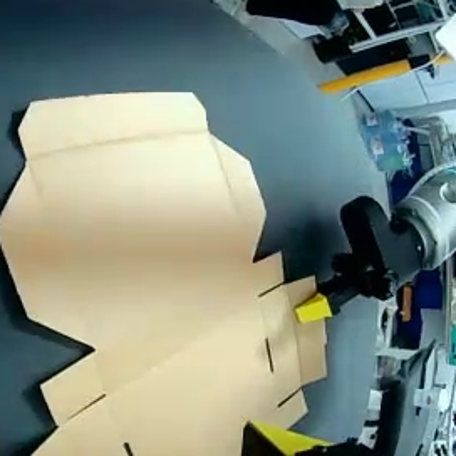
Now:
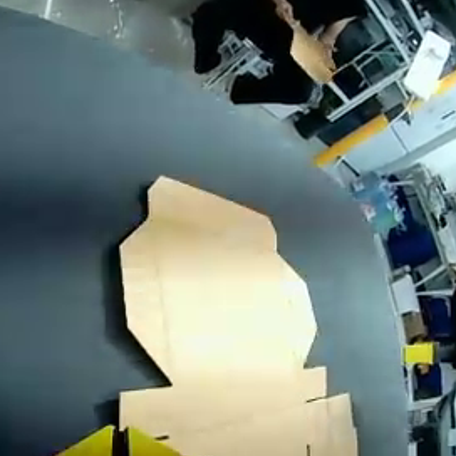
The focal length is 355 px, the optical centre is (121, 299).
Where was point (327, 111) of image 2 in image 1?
[351, 41]
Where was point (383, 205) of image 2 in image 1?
[393, 146]
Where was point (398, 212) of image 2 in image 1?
[407, 156]
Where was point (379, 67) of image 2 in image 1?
[414, 15]
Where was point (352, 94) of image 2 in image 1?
[380, 32]
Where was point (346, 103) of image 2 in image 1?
[372, 38]
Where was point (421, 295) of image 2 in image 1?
hidden
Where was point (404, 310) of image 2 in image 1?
hidden
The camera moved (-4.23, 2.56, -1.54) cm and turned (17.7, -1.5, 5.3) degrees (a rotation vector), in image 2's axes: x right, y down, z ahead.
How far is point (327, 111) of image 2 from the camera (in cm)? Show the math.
Same point in image 1: (351, 41)
Lens distortion: too large to triangulate
Depth by eye ≈ 261.5 cm
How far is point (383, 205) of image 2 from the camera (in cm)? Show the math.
Same point in image 1: (393, 146)
Lens distortion: too large to triangulate
Depth by eye ≈ 280.9 cm
